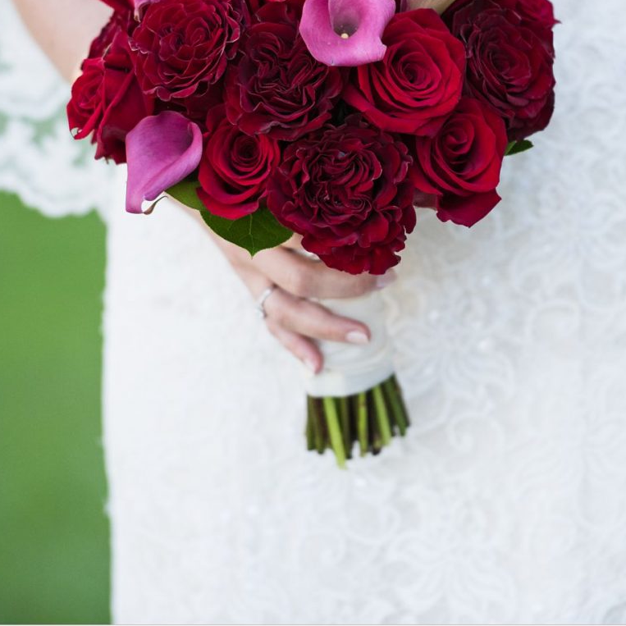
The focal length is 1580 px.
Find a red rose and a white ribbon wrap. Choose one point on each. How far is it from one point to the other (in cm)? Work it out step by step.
Red rose: at (346, 196), depth ≈ 79.5 cm
White ribbon wrap: at (354, 356), depth ≈ 93.3 cm
Gap in the image plane ≈ 9.5 cm
Depth gap = 93.3 − 79.5 = 13.8 cm
Distance = √(gap in the image plane² + depth gap²) = √(9.5² + 13.8²) = 16.8 cm
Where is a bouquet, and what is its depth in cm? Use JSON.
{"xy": [315, 76], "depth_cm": 80.0}
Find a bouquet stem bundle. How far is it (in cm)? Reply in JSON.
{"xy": [357, 422], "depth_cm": 95.0}
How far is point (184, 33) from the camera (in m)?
0.806
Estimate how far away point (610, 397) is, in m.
0.986
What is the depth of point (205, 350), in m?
1.030
